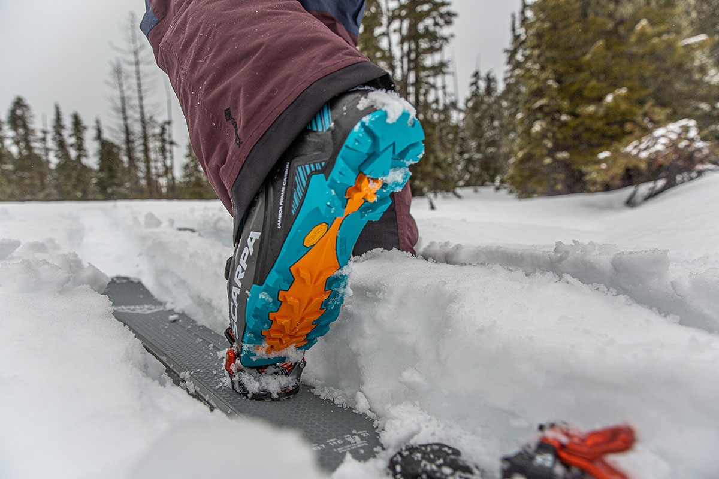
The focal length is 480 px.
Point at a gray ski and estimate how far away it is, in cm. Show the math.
Pixel: (211, 382)
Edges: (105, 292), (368, 458)
Span in the image = sqrt((368 - 105)**2 + (458 - 292)**2) = 311 px
Real span ~ 32.9 cm
Distance = focal length * real span / span in the image = 480 * 32.9 / 311 = 50.8 cm
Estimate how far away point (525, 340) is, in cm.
36.9
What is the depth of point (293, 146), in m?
0.428
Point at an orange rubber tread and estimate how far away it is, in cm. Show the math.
Pixel: (313, 276)
Edges: (271, 352), (366, 176)
Span in the image = sqrt((366 - 271)**2 + (352 - 176)**2) = 200 px
Real span ~ 18.1 cm
Distance = focal length * real span / span in the image = 480 * 18.1 / 200 = 43.4 cm
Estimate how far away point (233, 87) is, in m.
0.459
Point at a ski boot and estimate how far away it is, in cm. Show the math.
Pixel: (313, 227)
Edges: (236, 376), (384, 92)
Span in the image = sqrt((384 - 236)**2 + (376 - 92)**2) = 320 px
Real span ~ 28.2 cm
Distance = focal length * real span / span in the image = 480 * 28.2 / 320 = 42.3 cm
